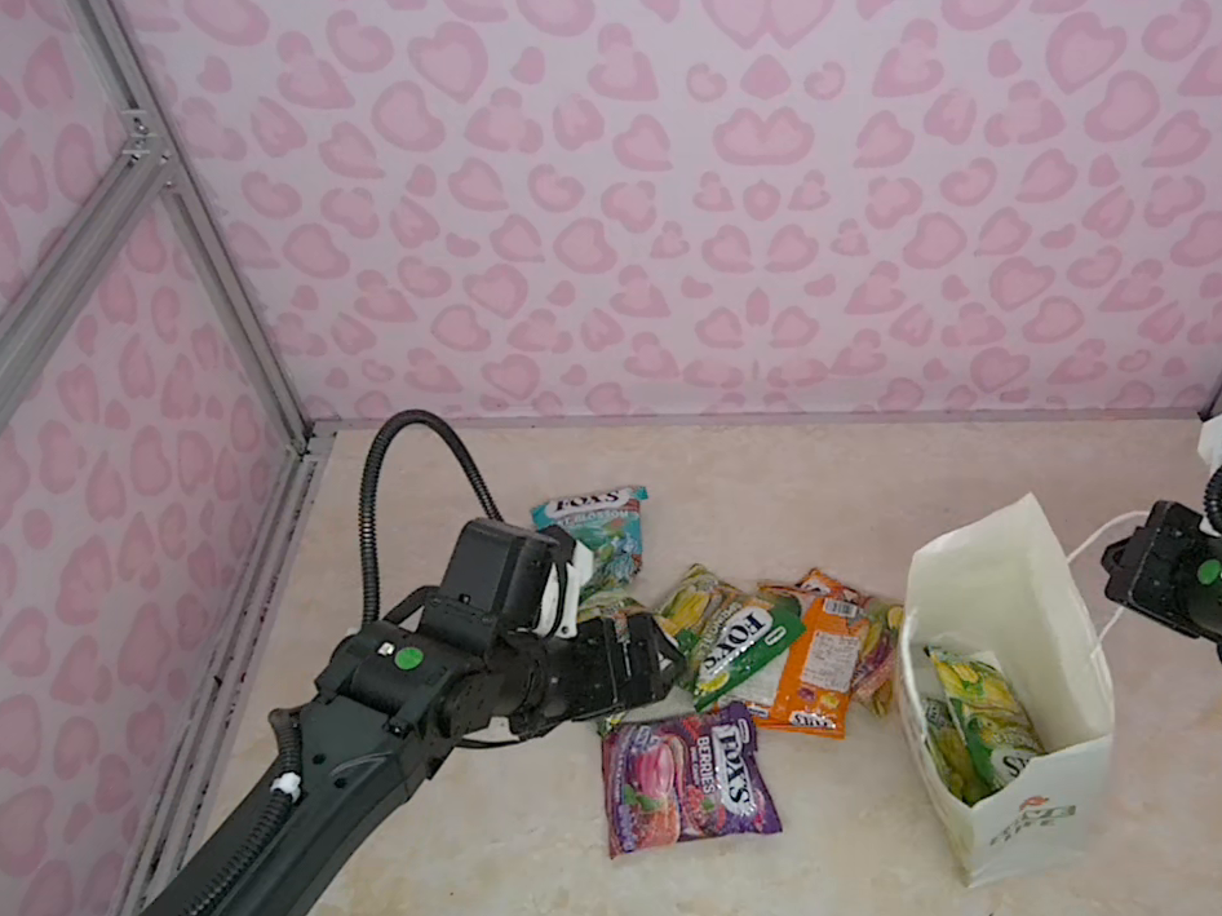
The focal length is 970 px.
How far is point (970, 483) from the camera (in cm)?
118.0
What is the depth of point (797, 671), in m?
0.96
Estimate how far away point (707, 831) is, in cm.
87.5
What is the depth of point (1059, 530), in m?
0.74
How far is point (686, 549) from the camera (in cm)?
110.3
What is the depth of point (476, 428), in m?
1.24
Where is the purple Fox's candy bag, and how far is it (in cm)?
(668, 778), 88.8 cm
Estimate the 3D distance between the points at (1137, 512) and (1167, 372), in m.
0.21
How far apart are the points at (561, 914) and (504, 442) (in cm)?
58.8
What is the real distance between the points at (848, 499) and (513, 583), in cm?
62.9
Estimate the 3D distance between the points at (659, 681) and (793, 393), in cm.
63.0
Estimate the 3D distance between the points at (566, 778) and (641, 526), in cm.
30.6
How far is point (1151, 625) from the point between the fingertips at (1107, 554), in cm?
8.5
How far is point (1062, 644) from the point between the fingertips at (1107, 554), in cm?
9.7
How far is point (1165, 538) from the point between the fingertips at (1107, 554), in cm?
10.7
